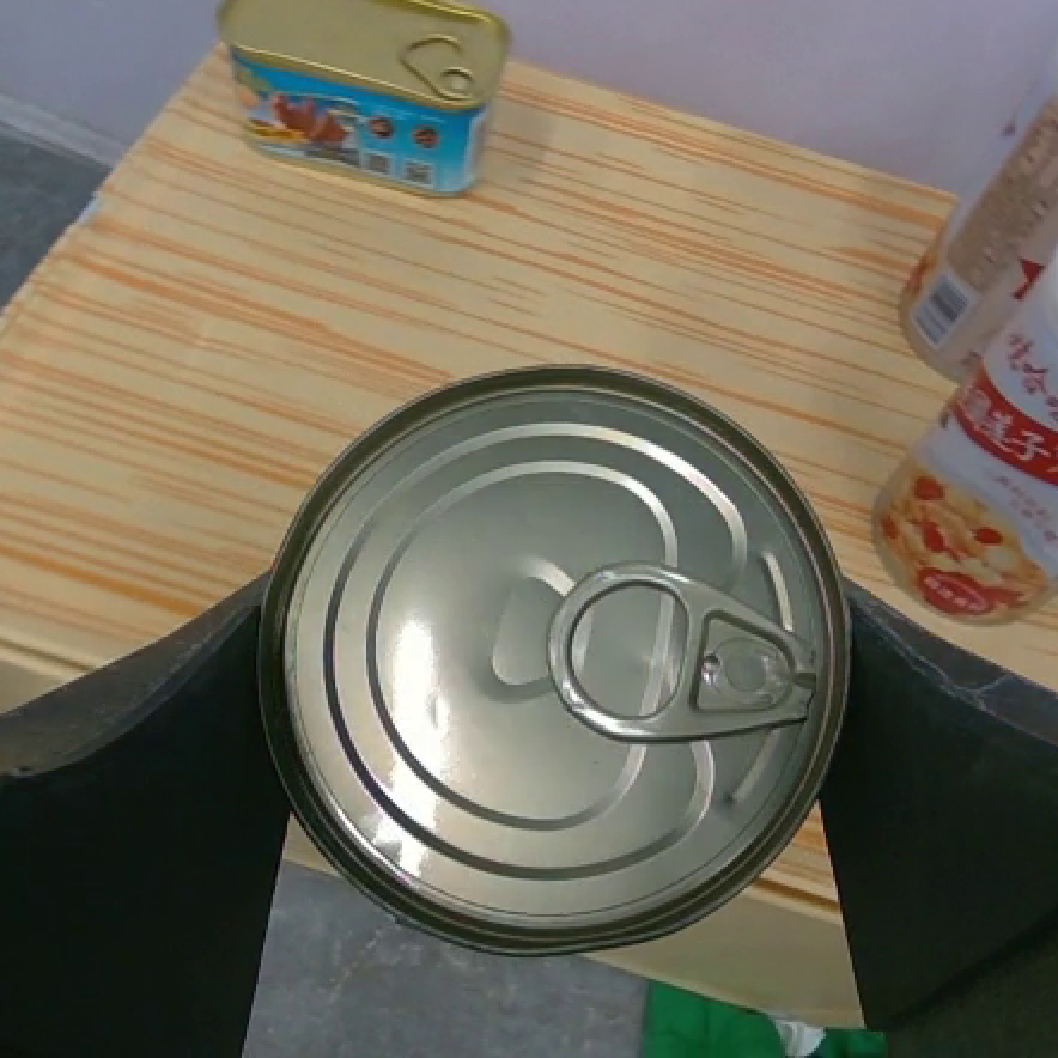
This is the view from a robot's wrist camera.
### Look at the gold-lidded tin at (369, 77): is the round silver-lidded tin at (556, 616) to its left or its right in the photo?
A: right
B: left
A

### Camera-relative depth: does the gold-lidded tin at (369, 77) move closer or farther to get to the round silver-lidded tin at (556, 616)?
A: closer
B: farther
A

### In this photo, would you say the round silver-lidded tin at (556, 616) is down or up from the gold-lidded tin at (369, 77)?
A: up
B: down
B

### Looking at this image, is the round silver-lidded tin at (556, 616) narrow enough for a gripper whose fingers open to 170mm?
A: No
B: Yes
B

